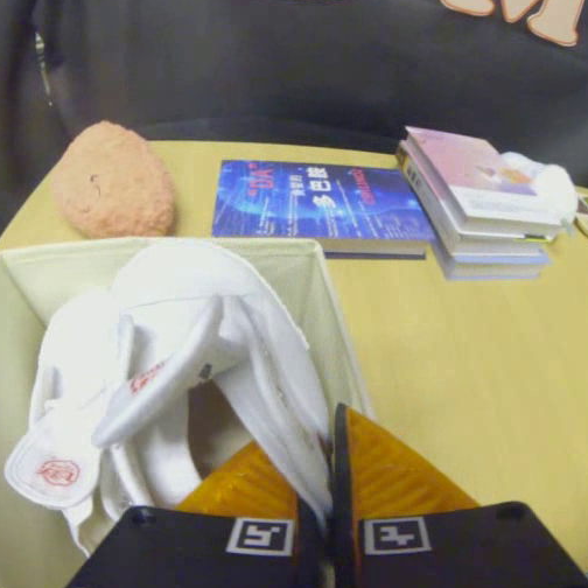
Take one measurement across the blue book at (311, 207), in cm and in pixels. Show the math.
Physical span: about 25.5 cm
Edges: (216, 202), (423, 214)
Span in pixels = sqrt((423 - 216)^2 + (214 - 202)^2) = 207 px
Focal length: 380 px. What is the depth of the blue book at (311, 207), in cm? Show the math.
Distance from the camera = focal length * physical span / span in pixels = 380 * 25.5 / 207 = 46.8 cm
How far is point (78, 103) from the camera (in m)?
0.534
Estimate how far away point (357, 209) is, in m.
0.456
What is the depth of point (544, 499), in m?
0.254
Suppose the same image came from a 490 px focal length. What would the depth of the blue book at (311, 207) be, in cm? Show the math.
Distance from the camera = focal length * physical span / span in pixels = 490 * 25.5 / 207 = 60.4 cm
